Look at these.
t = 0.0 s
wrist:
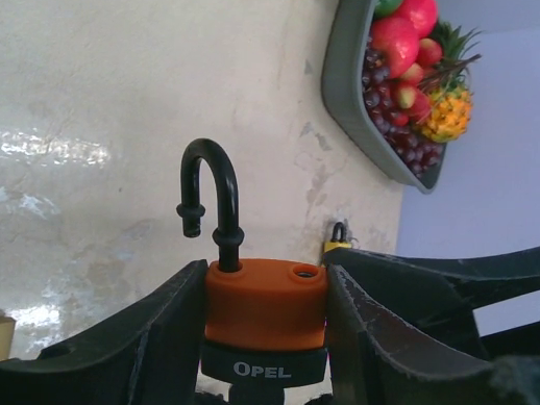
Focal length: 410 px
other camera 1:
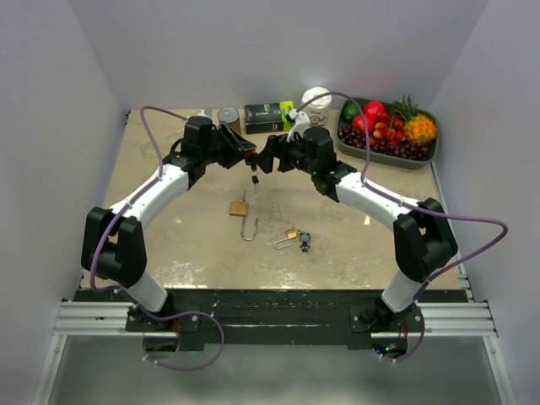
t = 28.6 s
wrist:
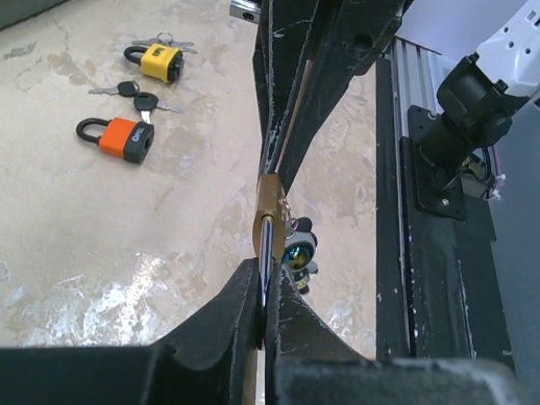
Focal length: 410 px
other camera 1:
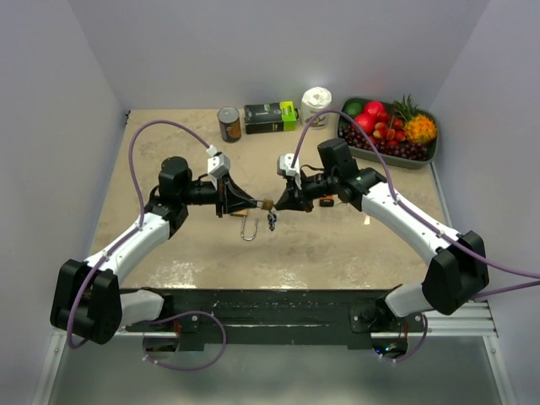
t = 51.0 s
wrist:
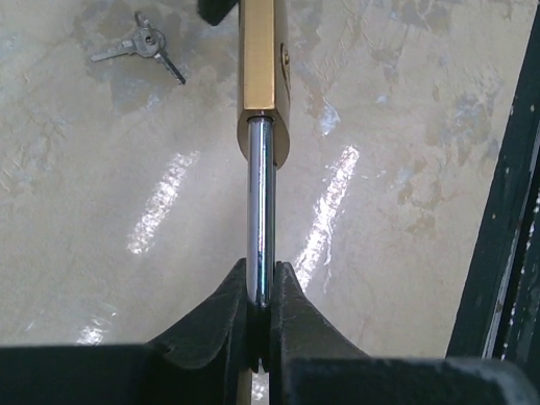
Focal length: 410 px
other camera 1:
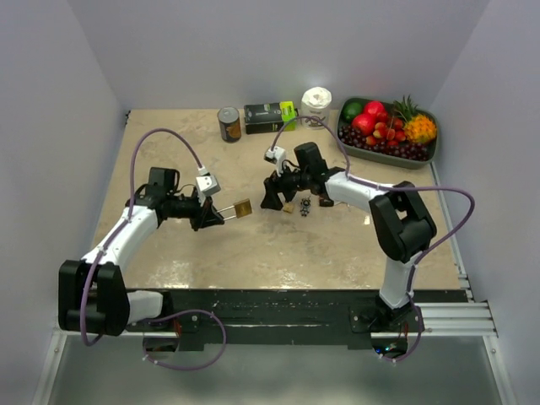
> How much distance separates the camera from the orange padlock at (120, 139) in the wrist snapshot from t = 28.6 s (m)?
Approximately 0.409 metres.
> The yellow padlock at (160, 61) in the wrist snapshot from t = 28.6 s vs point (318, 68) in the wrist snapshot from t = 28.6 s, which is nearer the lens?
Point (318, 68) in the wrist snapshot from t = 28.6 s is closer.
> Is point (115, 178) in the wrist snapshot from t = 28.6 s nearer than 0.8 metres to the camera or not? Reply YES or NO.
YES
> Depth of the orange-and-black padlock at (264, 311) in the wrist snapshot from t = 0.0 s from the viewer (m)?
About 0.131 metres from the camera.
